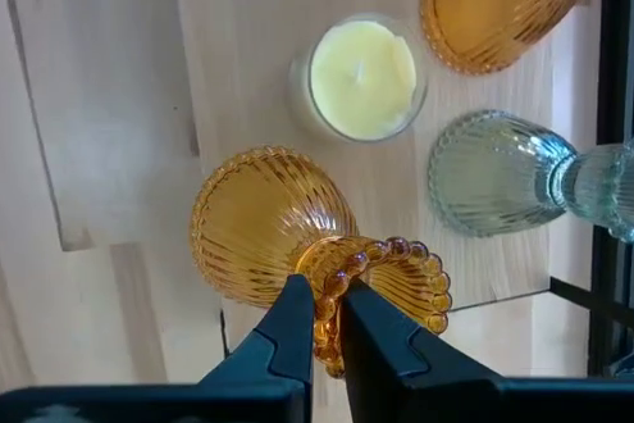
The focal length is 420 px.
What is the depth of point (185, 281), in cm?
26.0
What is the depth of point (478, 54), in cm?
21.1
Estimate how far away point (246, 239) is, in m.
0.144
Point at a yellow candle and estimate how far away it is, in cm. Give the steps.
Pixel: (361, 64)
Edges: (333, 26), (389, 137)
Size in the image = √((389 − 333)² + (137 − 26)²) = 124 px
True size ≈ 5.2 cm
Distance = focal length × true size / size in the image = 420 × 5.2 / 124 = 17.6 cm
